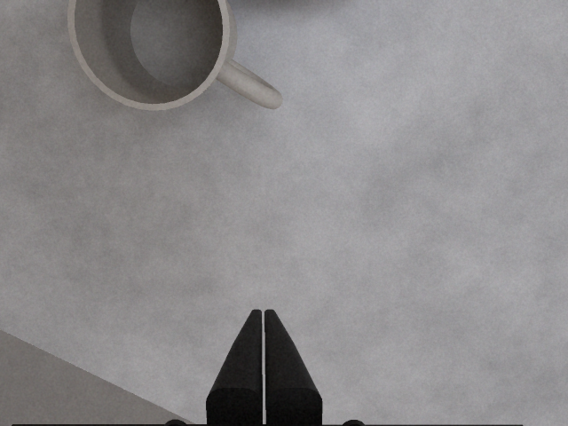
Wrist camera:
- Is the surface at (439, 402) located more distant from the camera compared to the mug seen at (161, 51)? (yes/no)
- Yes.
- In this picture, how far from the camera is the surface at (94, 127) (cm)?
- 31.4 cm.
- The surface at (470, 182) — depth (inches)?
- 13.6 in.
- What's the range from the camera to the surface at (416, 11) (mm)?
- 304 mm.
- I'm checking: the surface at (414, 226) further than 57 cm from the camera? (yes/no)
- No.
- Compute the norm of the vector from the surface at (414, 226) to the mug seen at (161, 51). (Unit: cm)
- 21.6 cm.
